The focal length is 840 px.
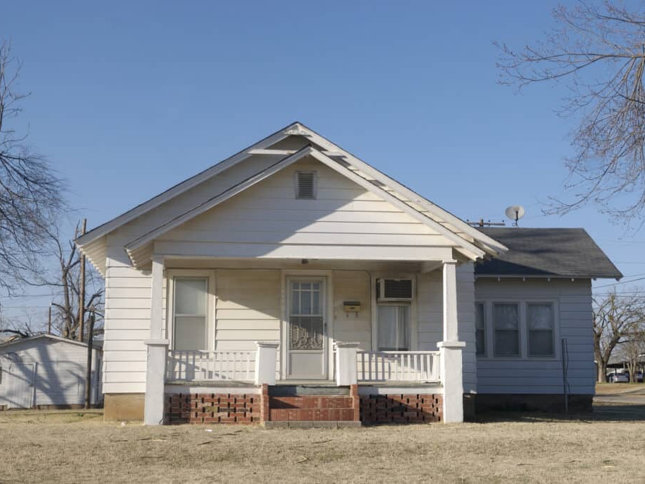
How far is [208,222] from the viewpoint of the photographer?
1552cm

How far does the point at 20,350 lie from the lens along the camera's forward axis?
35151 millimetres

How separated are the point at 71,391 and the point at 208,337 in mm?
20393

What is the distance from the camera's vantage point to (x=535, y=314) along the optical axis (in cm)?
2102

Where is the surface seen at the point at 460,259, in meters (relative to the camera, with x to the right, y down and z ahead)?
(2.74, 0.35, 16.66)

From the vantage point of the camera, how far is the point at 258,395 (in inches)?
604

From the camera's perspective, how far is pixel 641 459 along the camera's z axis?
34.4 feet

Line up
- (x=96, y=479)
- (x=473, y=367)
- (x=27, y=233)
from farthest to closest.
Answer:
(x=27, y=233) > (x=473, y=367) > (x=96, y=479)

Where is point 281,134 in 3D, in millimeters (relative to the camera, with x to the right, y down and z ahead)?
(-864, -2265, 17779)

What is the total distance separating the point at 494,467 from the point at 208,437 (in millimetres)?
4754

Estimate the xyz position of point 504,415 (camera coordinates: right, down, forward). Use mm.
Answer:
(4008, 3821, 18621)

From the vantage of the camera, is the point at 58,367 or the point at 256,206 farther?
the point at 58,367

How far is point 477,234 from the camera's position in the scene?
1627cm

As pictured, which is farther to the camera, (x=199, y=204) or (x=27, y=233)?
(x=27, y=233)

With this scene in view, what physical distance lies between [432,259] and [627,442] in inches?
201

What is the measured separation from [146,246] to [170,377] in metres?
2.47

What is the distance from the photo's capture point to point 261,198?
1574cm

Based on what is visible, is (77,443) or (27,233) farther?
(27,233)

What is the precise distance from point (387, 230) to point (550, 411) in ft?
25.1

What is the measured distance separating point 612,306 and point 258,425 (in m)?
62.4

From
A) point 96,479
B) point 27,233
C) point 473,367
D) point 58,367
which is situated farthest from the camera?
point 58,367

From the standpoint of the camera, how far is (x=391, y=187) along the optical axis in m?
16.9

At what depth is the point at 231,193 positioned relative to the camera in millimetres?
15316
